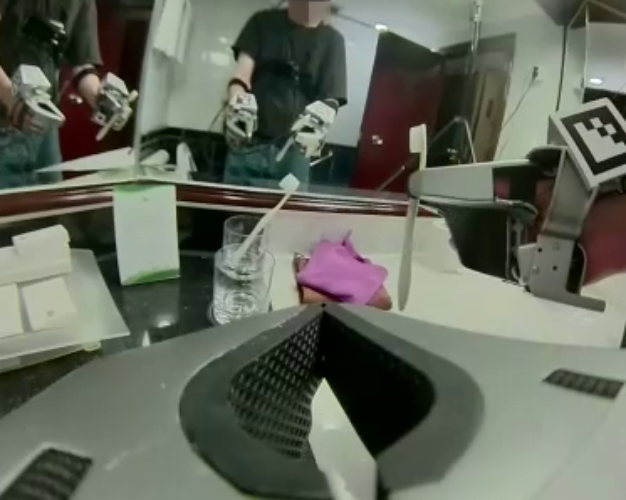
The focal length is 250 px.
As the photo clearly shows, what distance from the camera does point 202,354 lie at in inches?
2.99

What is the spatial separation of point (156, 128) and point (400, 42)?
1895 millimetres

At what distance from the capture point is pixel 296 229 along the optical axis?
1.642ft

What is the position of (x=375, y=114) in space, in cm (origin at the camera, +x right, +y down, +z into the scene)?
(48.6, -102.1, 171.2)

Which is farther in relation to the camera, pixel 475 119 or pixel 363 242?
pixel 475 119

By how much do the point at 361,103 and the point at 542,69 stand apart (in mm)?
1292

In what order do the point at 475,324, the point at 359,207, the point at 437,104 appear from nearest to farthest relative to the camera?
the point at 475,324 < the point at 359,207 < the point at 437,104

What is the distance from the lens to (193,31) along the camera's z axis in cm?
115.5

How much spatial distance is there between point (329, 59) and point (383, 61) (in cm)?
101.2

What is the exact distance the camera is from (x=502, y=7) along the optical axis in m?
0.91

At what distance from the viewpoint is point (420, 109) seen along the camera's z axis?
5.848 feet

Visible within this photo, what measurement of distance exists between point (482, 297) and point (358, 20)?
206.3cm

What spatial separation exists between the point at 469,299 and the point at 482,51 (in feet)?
6.37

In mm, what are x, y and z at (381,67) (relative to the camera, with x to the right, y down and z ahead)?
(537, -1362, 1547)

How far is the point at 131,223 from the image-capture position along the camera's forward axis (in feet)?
1.09

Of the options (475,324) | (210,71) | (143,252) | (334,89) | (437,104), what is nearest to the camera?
(143,252)

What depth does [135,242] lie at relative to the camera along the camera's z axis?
34.0 centimetres

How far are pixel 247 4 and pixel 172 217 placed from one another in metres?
1.78

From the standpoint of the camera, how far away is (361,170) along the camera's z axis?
6.255 feet

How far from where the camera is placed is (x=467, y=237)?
20.9cm

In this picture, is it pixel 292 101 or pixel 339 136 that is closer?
pixel 292 101

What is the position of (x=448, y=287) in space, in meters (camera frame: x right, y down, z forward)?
(0.286, 0.091, 0.516)

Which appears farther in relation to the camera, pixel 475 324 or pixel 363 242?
pixel 363 242
